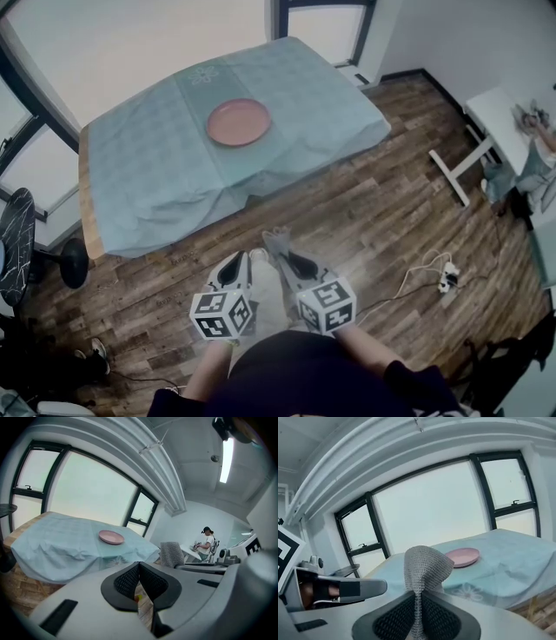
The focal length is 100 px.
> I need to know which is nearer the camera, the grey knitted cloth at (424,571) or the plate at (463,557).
the grey knitted cloth
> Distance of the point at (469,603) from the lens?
0.058 metres
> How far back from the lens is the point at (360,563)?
1.848 metres
